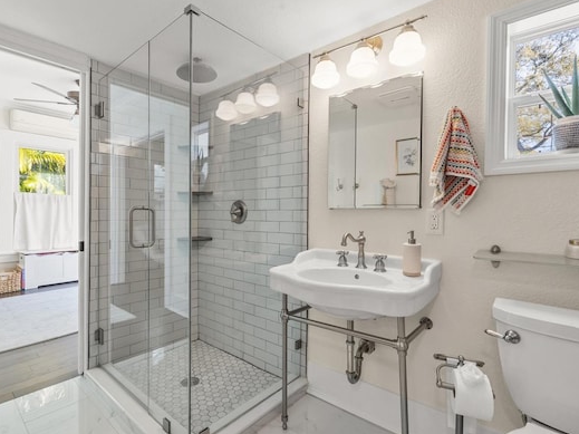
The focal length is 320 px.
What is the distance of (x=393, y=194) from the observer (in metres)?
1.80

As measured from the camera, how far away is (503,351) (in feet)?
4.31

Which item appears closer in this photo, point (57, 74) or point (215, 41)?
point (215, 41)

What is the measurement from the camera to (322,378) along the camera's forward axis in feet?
6.85

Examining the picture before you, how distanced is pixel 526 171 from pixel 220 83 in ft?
5.33

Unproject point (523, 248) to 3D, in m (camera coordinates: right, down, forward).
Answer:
(1.04, 0.14, 1.45)

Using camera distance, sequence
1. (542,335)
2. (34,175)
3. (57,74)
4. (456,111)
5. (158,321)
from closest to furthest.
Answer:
(542,335) < (456,111) < (158,321) < (57,74) < (34,175)

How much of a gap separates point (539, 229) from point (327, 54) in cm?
148

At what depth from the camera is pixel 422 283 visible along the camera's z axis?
1.47 m

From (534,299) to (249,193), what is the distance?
5.17 feet

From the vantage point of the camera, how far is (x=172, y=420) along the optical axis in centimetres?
166

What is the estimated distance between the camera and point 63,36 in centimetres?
196

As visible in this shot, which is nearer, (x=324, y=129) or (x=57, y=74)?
(x=324, y=129)

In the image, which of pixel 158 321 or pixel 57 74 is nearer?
pixel 158 321

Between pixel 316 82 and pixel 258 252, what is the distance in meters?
1.15

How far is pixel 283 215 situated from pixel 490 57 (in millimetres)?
1388

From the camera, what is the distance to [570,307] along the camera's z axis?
1.35 metres

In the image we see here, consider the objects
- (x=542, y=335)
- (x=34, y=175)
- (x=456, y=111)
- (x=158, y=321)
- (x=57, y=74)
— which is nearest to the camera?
(x=542, y=335)

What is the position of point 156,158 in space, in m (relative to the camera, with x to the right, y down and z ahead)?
(-0.82, -0.36, 1.93)

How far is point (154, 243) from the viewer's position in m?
1.96

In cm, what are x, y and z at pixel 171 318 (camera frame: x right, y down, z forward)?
(-71, 60, 189)

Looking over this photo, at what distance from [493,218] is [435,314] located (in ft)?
1.85

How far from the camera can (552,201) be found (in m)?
1.39
